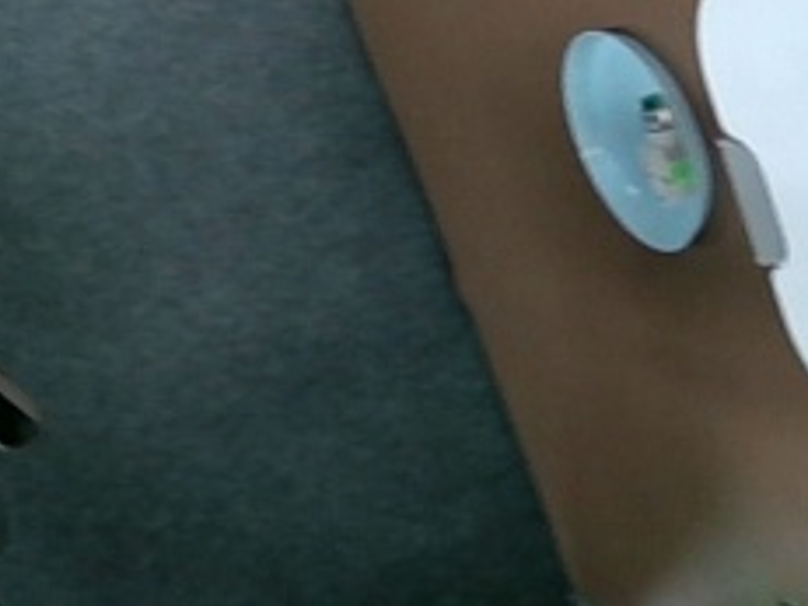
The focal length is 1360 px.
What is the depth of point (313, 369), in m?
1.684
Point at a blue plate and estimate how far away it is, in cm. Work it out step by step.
Location: (638, 134)
Edge pixels: (584, 32), (689, 242)
Apparent size = sqrt((689 - 584)^2 + (242 - 32)^2) = 235 px
Actual size ≈ 18.2 cm
Distance from the camera = focal length * actual size / apparent size = 1360 * 18.2 / 235 = 105.3 cm
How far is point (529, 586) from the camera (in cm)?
176.1
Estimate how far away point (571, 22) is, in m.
1.114
